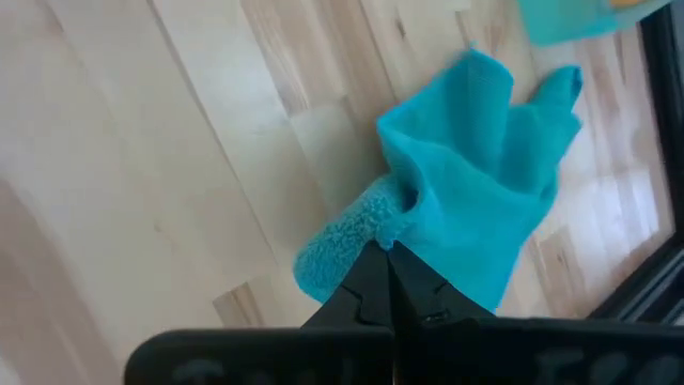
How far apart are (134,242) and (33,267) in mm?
43

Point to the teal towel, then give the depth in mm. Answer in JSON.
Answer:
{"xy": [469, 214], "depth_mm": 234}

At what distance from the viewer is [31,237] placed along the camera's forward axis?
0.16 metres

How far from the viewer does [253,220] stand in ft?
0.68

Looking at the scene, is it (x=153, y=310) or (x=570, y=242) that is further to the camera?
(x=570, y=242)

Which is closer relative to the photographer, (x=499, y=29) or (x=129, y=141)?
(x=129, y=141)

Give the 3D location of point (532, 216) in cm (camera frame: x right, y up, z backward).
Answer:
(15.2, -1.8, -27.8)

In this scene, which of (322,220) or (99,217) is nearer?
(99,217)

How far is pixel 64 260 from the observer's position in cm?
17.0

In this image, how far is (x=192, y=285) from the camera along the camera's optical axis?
195 millimetres

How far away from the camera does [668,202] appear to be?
40.9cm

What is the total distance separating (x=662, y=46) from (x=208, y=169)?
470 mm

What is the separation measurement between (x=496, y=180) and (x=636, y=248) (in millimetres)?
249

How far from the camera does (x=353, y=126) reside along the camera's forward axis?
23.3cm

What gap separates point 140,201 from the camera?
18.3 cm

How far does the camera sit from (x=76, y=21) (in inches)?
6.60

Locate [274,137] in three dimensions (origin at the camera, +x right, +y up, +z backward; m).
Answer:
(-0.042, 0.034, -0.211)

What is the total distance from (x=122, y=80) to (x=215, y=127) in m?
0.05
